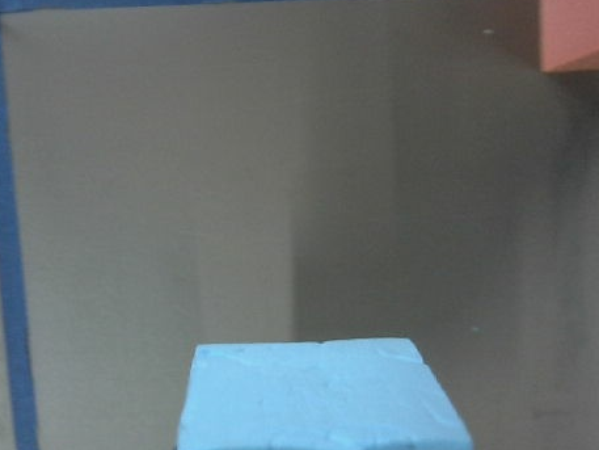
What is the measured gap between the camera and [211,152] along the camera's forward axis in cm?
22.7

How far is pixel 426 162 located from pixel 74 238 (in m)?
0.14

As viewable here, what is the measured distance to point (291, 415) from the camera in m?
0.14

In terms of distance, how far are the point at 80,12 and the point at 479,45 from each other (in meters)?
0.14

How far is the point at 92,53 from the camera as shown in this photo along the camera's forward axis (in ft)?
0.73

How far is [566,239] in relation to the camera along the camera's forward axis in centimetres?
23.8

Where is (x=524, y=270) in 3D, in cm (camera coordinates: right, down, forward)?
(8.6, 1.8, 23.8)

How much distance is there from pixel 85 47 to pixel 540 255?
0.19 metres

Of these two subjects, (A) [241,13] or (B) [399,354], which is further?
(A) [241,13]

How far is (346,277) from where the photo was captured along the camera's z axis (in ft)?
0.77

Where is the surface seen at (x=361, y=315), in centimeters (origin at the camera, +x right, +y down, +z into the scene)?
(2.4, 3.5, 23.5)

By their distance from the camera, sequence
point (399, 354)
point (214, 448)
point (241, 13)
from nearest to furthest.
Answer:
point (214, 448) → point (399, 354) → point (241, 13)

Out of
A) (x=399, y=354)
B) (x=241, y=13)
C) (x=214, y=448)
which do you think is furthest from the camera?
(x=241, y=13)

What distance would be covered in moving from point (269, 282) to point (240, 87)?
2.90 inches

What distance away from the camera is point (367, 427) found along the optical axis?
0.13m

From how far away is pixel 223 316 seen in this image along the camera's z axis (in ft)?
0.76

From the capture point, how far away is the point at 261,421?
13.2 cm

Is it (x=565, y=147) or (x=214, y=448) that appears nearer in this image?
(x=214, y=448)

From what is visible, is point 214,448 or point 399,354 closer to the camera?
point 214,448

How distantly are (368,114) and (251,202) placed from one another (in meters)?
0.05

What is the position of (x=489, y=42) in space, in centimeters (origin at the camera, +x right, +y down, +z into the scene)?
(6.9, -6.6, 23.0)

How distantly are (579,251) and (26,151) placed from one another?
8.36 inches

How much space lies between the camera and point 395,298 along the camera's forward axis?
0.773 feet
